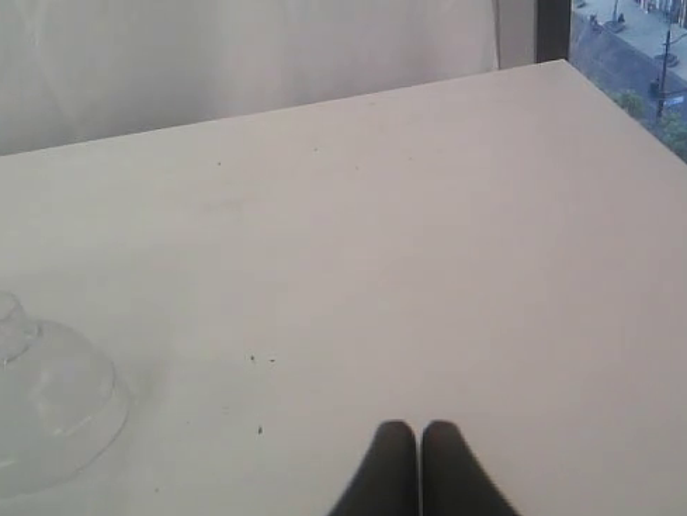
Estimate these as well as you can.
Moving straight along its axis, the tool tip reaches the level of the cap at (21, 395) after 0.204m.
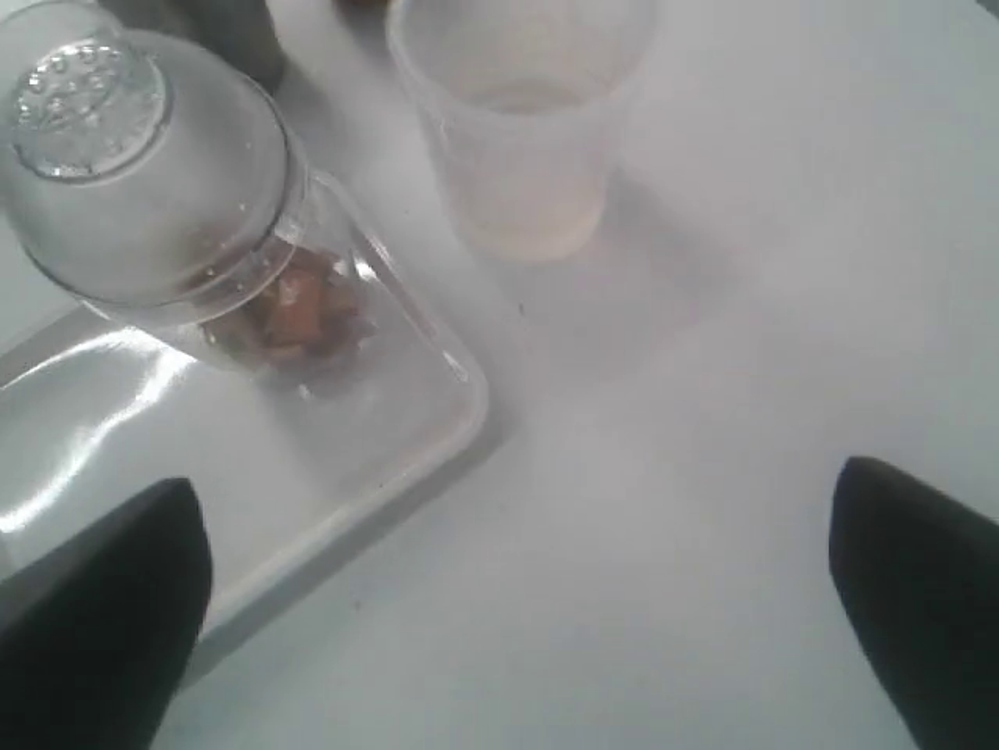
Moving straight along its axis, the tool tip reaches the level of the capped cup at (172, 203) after 0.119m.
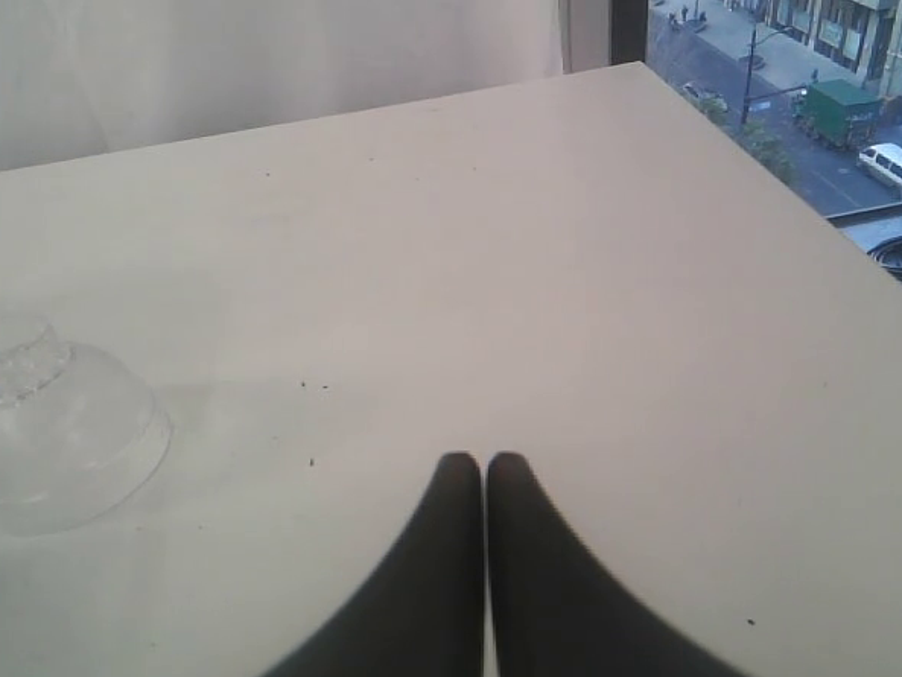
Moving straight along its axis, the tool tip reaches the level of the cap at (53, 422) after 0.205m.
